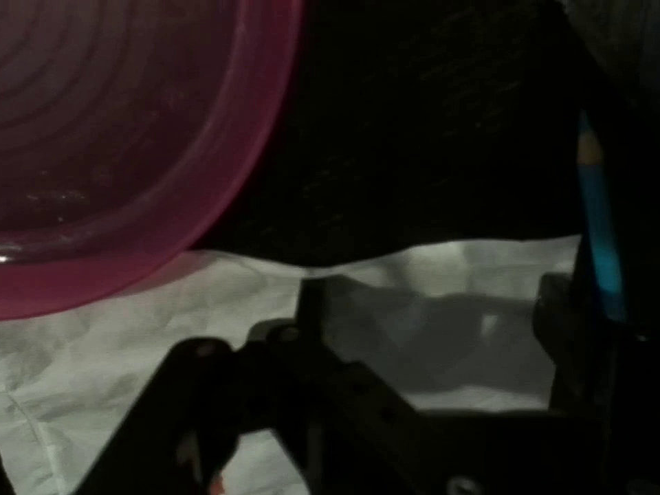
the crumpled white paper at pixel (99, 365) camera depth ... 17.5cm
the pink plate at pixel (263, 130) distance from viewpoint ... 13.2cm
camera-to-blue pencil at pixel (600, 227) distance ... 15.2cm
the spot at (440, 240) depth value ... 15.6cm
distance from camera to the spot at (208, 260) ... 15.8cm
the crumpled white paper at pixel (99, 365) distance from the pink plate at pixel (263, 130) ... 10.4cm
true distance the blue pencil at pixel (600, 227) to the spot at (337, 267) ... 8.1cm
